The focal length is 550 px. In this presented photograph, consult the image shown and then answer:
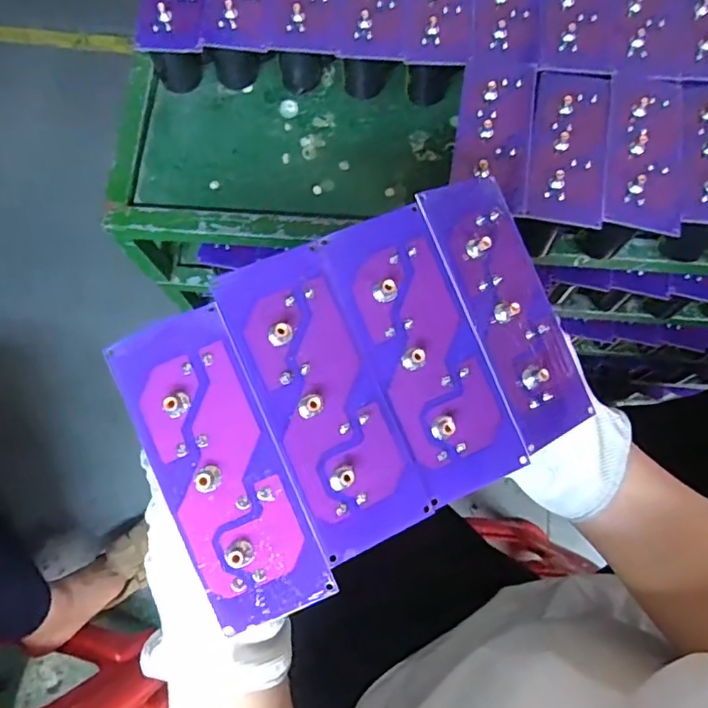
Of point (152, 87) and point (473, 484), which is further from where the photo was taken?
point (152, 87)

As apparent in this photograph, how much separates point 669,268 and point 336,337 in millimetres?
325

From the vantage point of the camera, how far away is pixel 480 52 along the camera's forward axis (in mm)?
431

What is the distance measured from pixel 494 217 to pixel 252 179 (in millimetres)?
249

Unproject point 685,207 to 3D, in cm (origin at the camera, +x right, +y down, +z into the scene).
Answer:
(23.2, -10.2, 38.1)

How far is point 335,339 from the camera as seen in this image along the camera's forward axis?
10.01 inches

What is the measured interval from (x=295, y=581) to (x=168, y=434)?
3.34 inches

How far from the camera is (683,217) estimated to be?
14.98 inches

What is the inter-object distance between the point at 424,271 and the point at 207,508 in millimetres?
149

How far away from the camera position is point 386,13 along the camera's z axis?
0.44 metres

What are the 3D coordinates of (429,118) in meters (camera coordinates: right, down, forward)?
(0.066, -0.206, 0.477)

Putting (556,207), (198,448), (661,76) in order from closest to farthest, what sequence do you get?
1. (198,448)
2. (556,207)
3. (661,76)

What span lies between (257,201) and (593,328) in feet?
1.30

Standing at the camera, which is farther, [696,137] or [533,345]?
[696,137]

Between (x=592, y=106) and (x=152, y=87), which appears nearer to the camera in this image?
(x=592, y=106)

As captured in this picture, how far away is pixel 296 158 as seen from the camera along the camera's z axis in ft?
1.52

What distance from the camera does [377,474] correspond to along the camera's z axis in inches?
9.79

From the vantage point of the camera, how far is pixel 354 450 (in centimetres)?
24.9

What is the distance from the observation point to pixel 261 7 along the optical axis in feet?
1.45

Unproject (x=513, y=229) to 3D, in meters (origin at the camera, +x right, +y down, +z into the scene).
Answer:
(0.084, -0.065, 0.288)

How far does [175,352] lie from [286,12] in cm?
34.0

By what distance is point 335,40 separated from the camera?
43.7 centimetres

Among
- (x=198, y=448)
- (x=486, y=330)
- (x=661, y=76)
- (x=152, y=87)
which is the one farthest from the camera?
(x=152, y=87)
